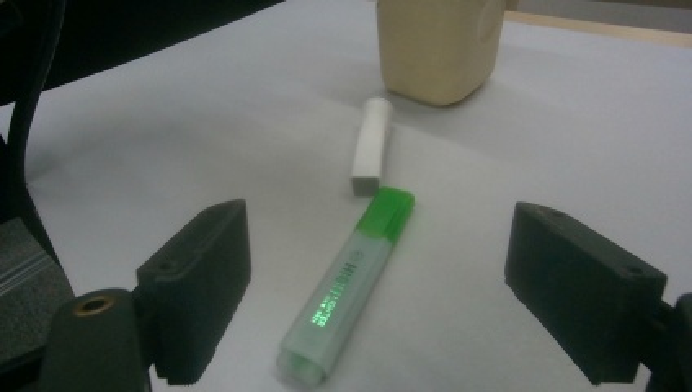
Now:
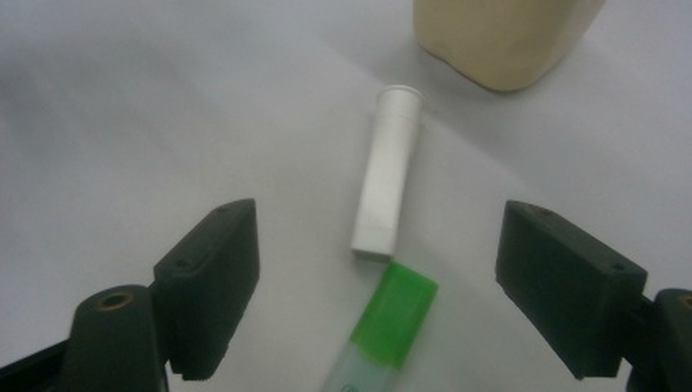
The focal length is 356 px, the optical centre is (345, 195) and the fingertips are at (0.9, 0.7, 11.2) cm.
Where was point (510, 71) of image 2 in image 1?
[445, 86]
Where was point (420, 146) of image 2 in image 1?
[393, 138]
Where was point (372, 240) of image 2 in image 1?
[366, 171]
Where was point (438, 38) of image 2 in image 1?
[397, 77]
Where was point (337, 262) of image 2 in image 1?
[336, 199]
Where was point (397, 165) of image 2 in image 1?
[377, 133]
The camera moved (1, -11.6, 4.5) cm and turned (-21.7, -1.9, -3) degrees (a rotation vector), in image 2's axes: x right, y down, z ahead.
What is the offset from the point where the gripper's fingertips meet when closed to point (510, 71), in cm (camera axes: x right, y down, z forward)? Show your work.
Same point in image 1: (445, 86)
Lens distortion: small
Corrected for the turn = (445, 86) rotated by (21.7, 1.9, 3) degrees = (493, -85)
Parallax in y = -85 - 71 = -156 px
Pixels from centre = -85 - 195 = -280 px
Depth = (focal length · move down - pixels from centre · move ahead) / parallax = (356 · (-11.6) - (-280) · 4.5) / (-156) = (-4129.6 - (-1260)) / (-156) = -2869.6 / (-156) = 18.4 cm
Right of the camera = (x - centre x) · depth / focal length = (510 - 345) · 18.4 / 356 = 8.5 cm
Down from the camera = (y - centre y) · depth / focal length = (71 - 195) · 18.4 / 356 = -6.4 cm
Offset = (right, down, depth) - fingertips = (8.5, -6.4, 18.4) - (0.9, 0.7, 11.2) = (7.6, -7.1, 7.2) cm
Between the fingers? no
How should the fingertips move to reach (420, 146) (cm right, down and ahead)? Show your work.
Same point in image 1: (393, 138)
Lens distortion: small
Corrected for the turn = (393, 138) rotated by (21.7, 1.9, 3) degrees = (421, -14)
Parallax in y = -14 - 146 = -160 px
Pixels from centre = -14 - 195 = -209 px
Depth = (focal length · move down - pixels from centre · move ahead) / parallax = (356 · (-11.6) - (-209) · 4.5) / (-160) = (-4129.6 - (-940.5)) / (-160) = -3189.1 / (-160) = 19.9 cm
Right of the camera = (x - centre x) · depth / focal length = (420 - 345) · 19.9 / 356 = 4.2 cm
Down from the camera = (y - centre y) · depth / focal length = (146 - 195) · 19.9 / 356 = -2.7 cm
Offset = (right, down, depth) - fingertips = (4.2, -2.7, 19.9) - (0.9, 0.7, 11.2) = (3.3, -3.4, 8.7) cm
Between the fingers? no
